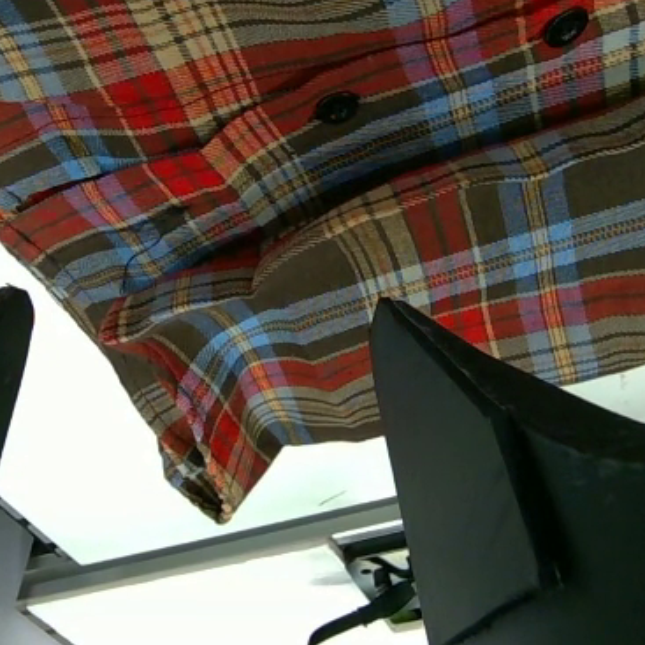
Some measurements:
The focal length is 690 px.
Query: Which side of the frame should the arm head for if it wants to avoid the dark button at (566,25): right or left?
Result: left
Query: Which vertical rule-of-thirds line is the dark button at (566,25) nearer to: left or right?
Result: right
